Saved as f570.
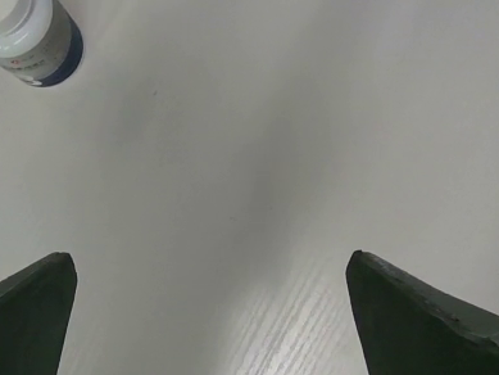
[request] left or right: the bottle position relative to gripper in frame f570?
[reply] left
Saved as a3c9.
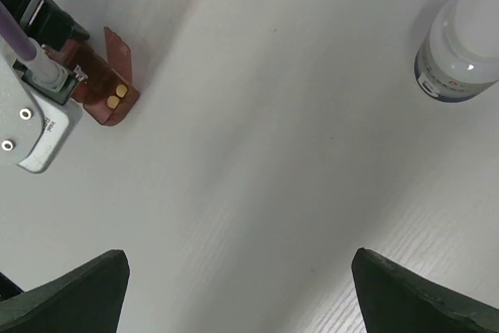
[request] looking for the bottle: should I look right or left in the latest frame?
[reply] right
